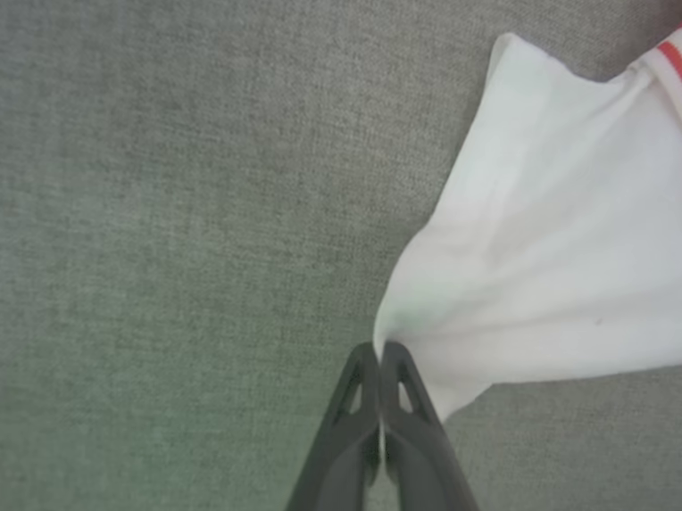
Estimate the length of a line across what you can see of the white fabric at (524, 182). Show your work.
Physical size ≈ 9.3 cm
Edges: (494, 45), (568, 378)
Size in pixels = √((568 - 494)² + (378 - 45)²) = 341 px
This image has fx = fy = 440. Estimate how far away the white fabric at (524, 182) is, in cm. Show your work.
Distance = focal length × physical size / size in pixels = 440 × 9.3 / 341 = 12.0 cm
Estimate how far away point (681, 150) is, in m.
0.12
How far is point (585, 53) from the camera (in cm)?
12.2
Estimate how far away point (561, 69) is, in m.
0.12
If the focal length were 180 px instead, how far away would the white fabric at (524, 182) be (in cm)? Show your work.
Distance = focal length × physical size / size in pixels = 180 × 9.3 / 341 = 4.9 cm
